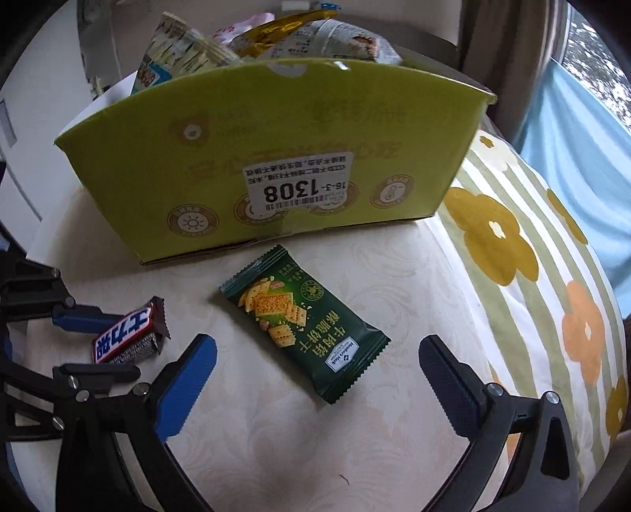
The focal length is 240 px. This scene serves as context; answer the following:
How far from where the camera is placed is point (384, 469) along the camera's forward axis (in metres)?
0.096

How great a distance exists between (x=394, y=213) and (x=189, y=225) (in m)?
0.145

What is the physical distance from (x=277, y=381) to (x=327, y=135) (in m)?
0.130

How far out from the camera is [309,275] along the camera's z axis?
15.0cm

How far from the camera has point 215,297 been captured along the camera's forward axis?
14.9 cm

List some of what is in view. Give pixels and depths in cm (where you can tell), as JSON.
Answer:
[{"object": "blue curtain", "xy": [584, 130]}, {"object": "yellow-green box", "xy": [276, 158], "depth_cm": 10.6}, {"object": "dark green cracker packet", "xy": [304, 323], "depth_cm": 13.4}]

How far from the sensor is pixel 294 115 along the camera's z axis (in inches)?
3.48

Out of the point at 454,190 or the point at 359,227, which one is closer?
the point at 359,227

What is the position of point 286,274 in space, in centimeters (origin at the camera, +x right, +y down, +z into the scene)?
(-1.8, 0.4, 14.9)

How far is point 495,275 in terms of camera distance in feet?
1.252

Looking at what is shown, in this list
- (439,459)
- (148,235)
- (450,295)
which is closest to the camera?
(439,459)

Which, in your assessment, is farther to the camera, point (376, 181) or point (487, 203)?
point (487, 203)

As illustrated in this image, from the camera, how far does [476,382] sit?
0.065m

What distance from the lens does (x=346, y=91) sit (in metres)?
0.082

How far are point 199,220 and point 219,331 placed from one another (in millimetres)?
69

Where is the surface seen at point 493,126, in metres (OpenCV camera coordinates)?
(0.928, -0.746, 0.844)

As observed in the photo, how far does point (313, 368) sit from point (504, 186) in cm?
77.4

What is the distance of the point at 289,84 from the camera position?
0.074 metres
